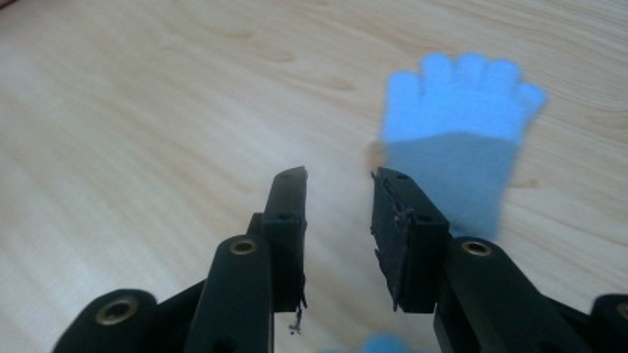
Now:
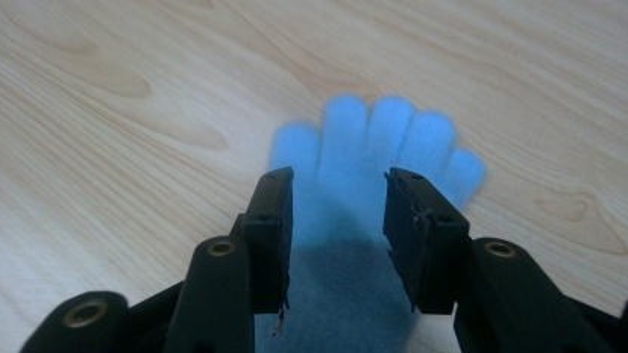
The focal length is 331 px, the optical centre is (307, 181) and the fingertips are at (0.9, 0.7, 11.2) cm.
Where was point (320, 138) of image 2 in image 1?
[422, 81]
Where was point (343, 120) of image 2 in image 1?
[436, 69]
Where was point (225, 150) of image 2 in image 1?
[352, 91]
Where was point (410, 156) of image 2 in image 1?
[487, 90]
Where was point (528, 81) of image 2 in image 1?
[574, 39]
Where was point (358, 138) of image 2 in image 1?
[449, 80]
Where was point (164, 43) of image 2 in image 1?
[297, 29]
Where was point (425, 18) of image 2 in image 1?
[486, 3]
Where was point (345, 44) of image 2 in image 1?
[428, 24]
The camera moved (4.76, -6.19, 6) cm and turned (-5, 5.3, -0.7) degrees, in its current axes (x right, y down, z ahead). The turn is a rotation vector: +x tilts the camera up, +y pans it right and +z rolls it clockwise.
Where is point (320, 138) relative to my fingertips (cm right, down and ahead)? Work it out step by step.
Match in image 1: (422, 81)
Lens distortion: small
Corrected for the turn = (422, 81) rotated by (5, -5.3, 0.7) degrees = (393, 53)
Parallax in y = 53 - 138 = -85 px
Pixels from centre = 53 - 181 = -128 px
Depth = (focal length · move down - pixels from centre · move ahead) / parallax = (331 · (-6.19) - (-128) · 6) / (-85) = (-2048.89 - (-768)) / (-85) = -1280.89 / (-85) = 15.1 cm
Right of the camera = (x - centre x) · depth / focal length = (320 - 307) · 15.1 / 331 = 0.6 cm
Down from the camera = (y - centre y) · depth / focal length = (138 - 181) · 15.1 / 331 = -2.0 cm
From the fingertips = (right, down, depth) - fingertips = (0.6, -2.0, 15.1) - (0.9, 0.7, 11.2) = (-0.3, -2.7, 3.9) cm
Would the fingertips close on that exact spot? no
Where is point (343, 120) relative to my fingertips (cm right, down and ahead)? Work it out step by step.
Match in image 1: (436, 69)
Lens distortion: small
Corrected for the turn = (436, 69) rotated by (5, -5.3, 0.7) degrees = (407, 41)
Parallax in y = 41 - 120 = -79 px
Pixels from centre = 41 - 181 = -140 px
Depth = (focal length · move down - pixels from centre · move ahead) / parallax = (331 · (-6.19) - (-140) · 6) / (-79) = (-2048.89 - (-840)) / (-79) = -1208.89 / (-79) = 15.3 cm
Right of the camera = (x - centre x) · depth / focal length = (343 - 307) · 15.3 / 331 = 1.7 cm
Down from the camera = (y - centre y) · depth / focal length = (120 - 181) · 15.3 / 331 = -2.8 cm
From the fingertips = (right, down, depth) - fingertips = (1.7, -2.8, 15.3) - (0.9, 0.7, 11.2) = (0.8, -3.5, 4.1) cm
Would the fingertips close on that exact spot? no
